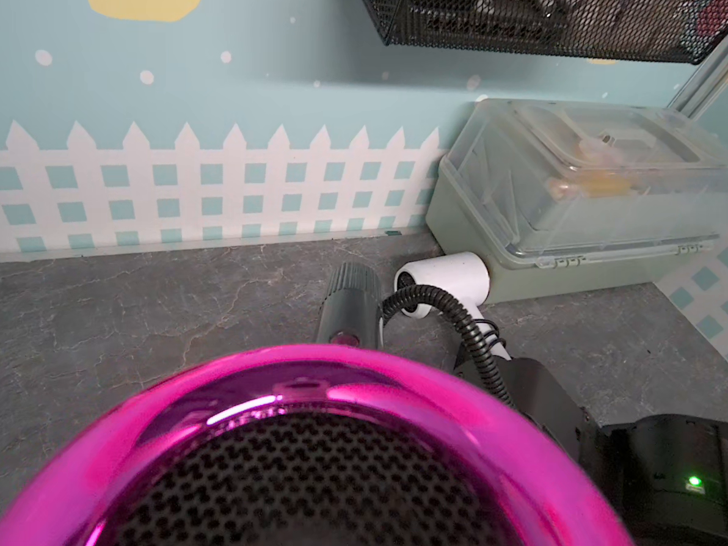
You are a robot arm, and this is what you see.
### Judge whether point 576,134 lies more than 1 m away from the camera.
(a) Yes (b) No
b

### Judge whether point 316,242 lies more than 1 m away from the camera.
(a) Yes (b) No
b

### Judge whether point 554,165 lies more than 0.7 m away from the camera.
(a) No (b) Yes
a

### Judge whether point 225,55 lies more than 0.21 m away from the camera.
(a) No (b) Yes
b

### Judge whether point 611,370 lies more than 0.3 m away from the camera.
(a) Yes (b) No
a

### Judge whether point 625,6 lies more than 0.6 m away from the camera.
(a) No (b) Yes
a

